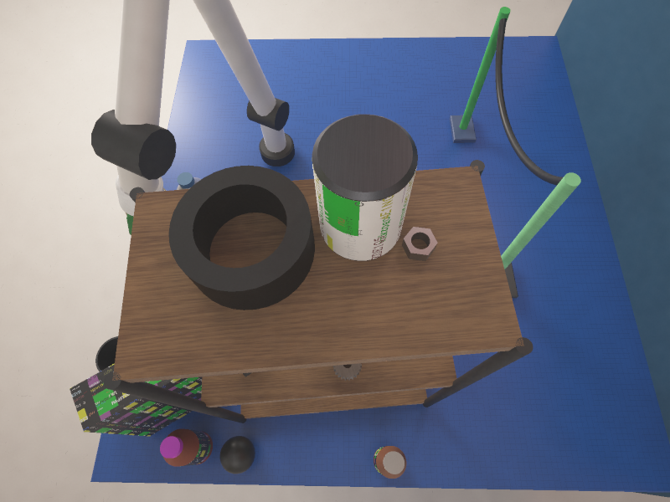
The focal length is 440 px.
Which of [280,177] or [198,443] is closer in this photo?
[280,177]

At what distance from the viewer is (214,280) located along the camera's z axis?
33.2cm

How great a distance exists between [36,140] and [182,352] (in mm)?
2012

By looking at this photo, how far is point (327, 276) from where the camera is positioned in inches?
15.08

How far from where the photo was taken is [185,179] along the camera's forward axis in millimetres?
844

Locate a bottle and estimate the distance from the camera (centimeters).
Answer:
(186, 448), 67.1 centimeters

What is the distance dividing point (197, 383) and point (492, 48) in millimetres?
789

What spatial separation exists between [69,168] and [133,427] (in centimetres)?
152.7

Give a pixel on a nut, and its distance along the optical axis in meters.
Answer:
(419, 235), 0.389 meters

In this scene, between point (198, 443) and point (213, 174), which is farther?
point (198, 443)

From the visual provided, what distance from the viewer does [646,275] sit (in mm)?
813

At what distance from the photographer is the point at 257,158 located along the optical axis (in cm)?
102.6

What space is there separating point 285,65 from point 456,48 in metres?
0.456

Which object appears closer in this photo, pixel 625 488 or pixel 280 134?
pixel 625 488

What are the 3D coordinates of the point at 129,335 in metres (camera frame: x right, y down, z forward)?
(-0.172, 0.071, 0.366)

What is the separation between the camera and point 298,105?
1.091m

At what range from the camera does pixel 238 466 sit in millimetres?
711

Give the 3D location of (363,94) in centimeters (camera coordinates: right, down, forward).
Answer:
(7.1, -39.5, 110.0)

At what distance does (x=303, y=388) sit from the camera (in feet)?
1.864

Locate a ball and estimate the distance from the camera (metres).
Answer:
[237,454], 0.712 metres
